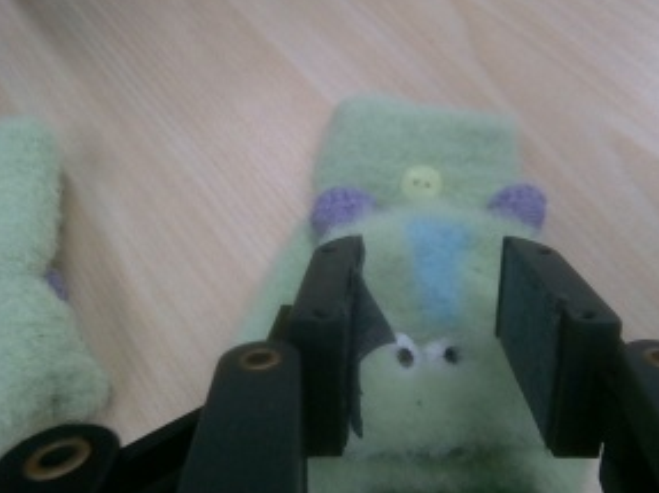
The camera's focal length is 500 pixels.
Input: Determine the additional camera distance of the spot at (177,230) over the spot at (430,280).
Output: Approximately 3.7 cm.
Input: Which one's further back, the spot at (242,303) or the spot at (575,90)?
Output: Looks like the spot at (575,90).
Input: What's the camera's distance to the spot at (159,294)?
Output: Around 14.2 cm.
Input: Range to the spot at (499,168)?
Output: I'd say 13.5 cm.
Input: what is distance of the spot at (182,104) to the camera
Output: 17.0 cm or so.
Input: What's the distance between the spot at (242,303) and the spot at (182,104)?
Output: It's about 7.4 cm.
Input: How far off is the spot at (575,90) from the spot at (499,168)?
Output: approx 5.5 cm
